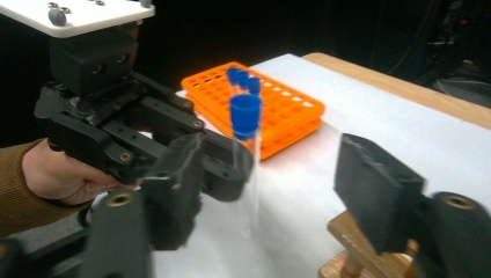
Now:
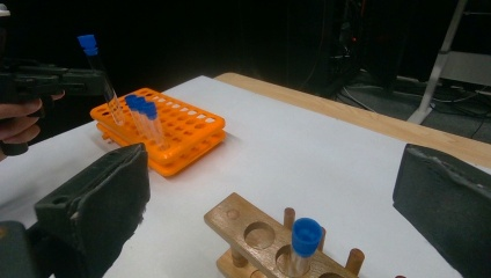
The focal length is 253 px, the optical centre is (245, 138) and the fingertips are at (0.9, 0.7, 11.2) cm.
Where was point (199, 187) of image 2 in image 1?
[292, 176]
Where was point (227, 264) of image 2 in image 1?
[333, 276]
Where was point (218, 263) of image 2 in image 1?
[322, 272]
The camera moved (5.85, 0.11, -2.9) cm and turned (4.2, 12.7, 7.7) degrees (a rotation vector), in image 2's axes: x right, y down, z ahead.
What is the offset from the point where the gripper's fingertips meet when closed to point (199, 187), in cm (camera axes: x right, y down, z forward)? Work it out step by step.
In image 1: (292, 176)
Lens distortion: small
Corrected for the turn = (292, 176) rotated by (-4.2, -12.7, -7.7) degrees = (242, 191)
Disparity in x = 242 − 199 = 43 px
Pixels from centre = 242 − 245 = -3 px
Depth = (focal length × move right − pixels from centre × move ahead) / disparity = (253 × 5.85 − (-3) × (-2.9)) / 43 = (1480.05 − 8.7) / 43 = 1471.35 / 43 = 34.2 cm
Right of the camera = (x − centre x) × depth / focal length = (199 − 245) × 34.2 / 253 = -6.2 cm
Down from the camera = (y − centre y) × depth / focal length = (187 − 138) × 34.2 / 253 = 6.6 cm
From the fingertips = (right, down, depth) − fingertips = (-6.2, 6.6, 34.2) − (0.9, 0.7, 11.2) = (-7.1, 5.9, 23.0) cm
If I closed now, would that point be between the fingertips? no
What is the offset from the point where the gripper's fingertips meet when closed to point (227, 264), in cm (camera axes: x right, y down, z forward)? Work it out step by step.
In image 1: (333, 276)
Lens distortion: small
Corrected for the turn = (333, 276) rotated by (-4.2, -12.7, -7.7) degrees = (294, 283)
Disparity in x = 294 − 227 = 67 px
Pixels from centre = 294 − 245 = 49 px
Depth = (focal length × move right − pixels from centre × move ahead) / disparity = (253 × 5.85 − 49 × (-2.9)) / 67 = (1480.05 − (-142.1)) / 67 = 1622.15 / 67 = 24.2 cm
Right of the camera = (x − centre x) × depth / focal length = (227 − 245) × 24.2 / 253 = -1.7 cm
Down from the camera = (y − centre y) × depth / focal length = (264 − 138) × 24.2 / 253 = 12.1 cm
From the fingertips = (right, down, depth) − fingertips = (-1.7, 12.1, 24.2) − (0.9, 0.7, 11.2) = (-2.6, 11.4, 13.0) cm
If I closed now, would that point be between the fingertips? no
